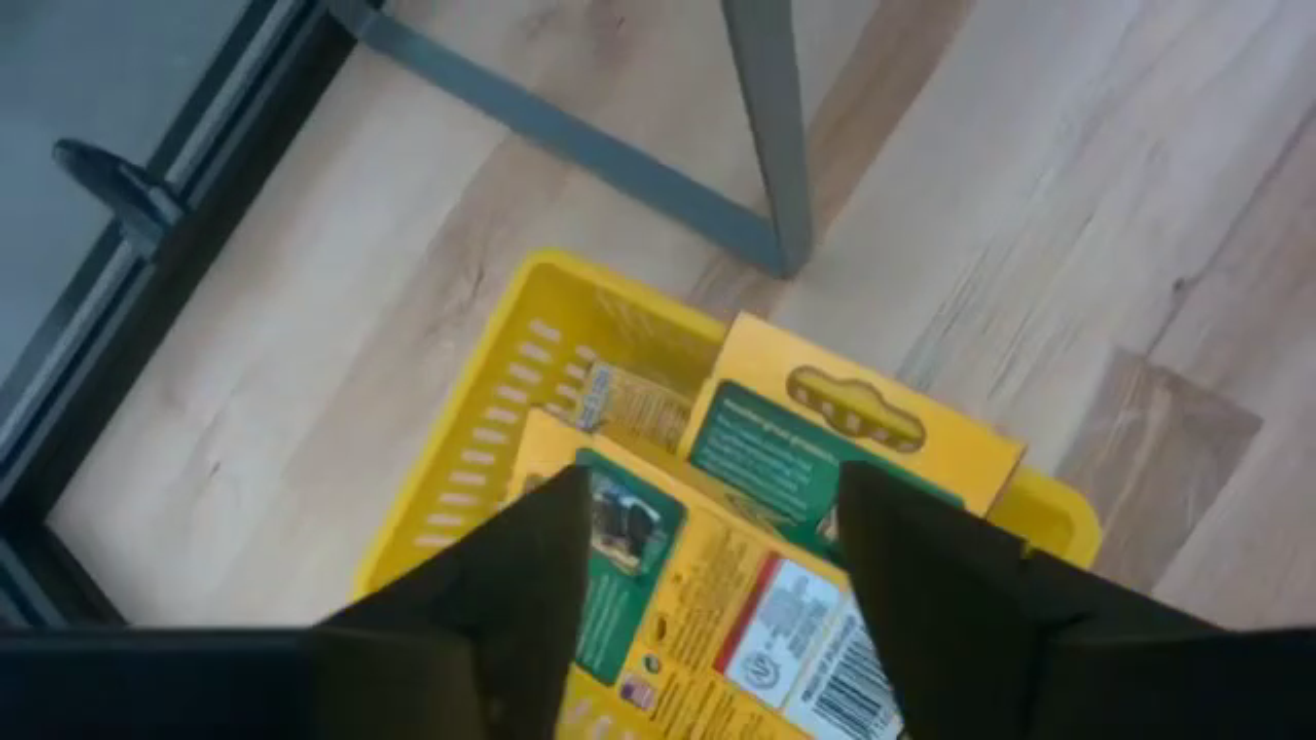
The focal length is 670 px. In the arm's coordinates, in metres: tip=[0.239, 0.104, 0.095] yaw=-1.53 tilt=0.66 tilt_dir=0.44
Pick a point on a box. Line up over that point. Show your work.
Box: pixel (796, 412)
Where the gripper would land: (771, 511)
Gap right in the picture ~ 0.008 m
Gap up in the picture ~ 0.023 m
Picture right, in the arm's axes = (cos(yaw), sin(yaw)) = (cos(-1.53), sin(-1.53)) = (0.041, -0.999)
Picture up, in the arm's axes = (-sin(yaw), cos(yaw)) = (0.999, 0.041)
Move = gap right * picture right + gap up * picture up = 0.008 * (0.041, -0.999) + 0.023 * (0.999, 0.041) = (0.023, -0.007) m
Target = tip + move = (0.239, 0.104) + (0.023, -0.007) = (0.262, 0.097) m
Length of the move = sqrt(0.023**2 + (-0.007)**2) = 0.024 m
Lined up before the move (within 0.02 m)? 0.024 >= 0.02, so no
